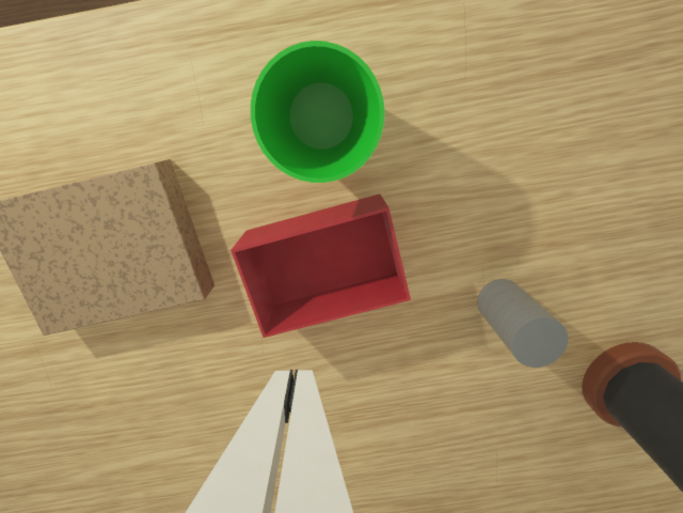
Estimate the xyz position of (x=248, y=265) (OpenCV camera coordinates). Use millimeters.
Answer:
(-77, 8, 346)

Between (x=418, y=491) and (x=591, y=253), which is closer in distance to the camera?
(x=591, y=253)

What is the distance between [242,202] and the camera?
0.370 meters

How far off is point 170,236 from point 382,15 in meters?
0.245

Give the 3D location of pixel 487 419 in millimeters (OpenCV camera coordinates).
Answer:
(156, 175, 448)

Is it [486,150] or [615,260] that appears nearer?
[486,150]

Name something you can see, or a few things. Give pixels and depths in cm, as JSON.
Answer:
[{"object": "cup", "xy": [317, 111], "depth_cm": 34.4}, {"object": "box", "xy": [104, 248], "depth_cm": 34.5}, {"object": "cylinder", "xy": [522, 324], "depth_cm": 32.3}, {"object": "bin", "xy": [321, 266], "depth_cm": 38.7}]

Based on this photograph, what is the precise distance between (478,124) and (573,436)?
0.353m

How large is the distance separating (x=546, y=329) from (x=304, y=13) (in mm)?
309

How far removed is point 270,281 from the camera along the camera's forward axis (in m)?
0.391

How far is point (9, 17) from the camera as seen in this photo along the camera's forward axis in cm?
103.5

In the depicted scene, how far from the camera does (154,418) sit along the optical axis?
0.439 meters

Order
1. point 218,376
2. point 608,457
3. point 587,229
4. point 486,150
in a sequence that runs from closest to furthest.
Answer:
point 486,150, point 587,229, point 218,376, point 608,457

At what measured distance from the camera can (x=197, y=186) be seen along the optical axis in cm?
36.5

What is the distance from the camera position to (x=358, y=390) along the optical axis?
433 millimetres

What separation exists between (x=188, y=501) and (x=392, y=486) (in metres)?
0.232

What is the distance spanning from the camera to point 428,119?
0.352 m

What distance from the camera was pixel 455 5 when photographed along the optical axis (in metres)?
0.326
